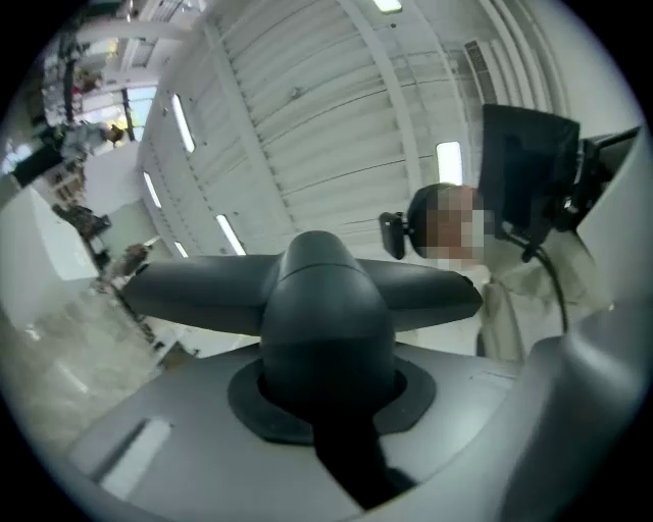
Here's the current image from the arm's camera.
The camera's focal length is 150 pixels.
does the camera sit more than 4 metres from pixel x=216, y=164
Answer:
No.
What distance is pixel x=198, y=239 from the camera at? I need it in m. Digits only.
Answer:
3.51
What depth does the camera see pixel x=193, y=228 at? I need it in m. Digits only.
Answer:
3.34
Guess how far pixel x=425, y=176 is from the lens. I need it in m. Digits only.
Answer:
1.24
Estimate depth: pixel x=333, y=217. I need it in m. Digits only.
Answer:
1.90
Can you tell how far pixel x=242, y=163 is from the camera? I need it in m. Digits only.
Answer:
1.84
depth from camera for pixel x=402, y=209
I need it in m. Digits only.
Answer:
1.54
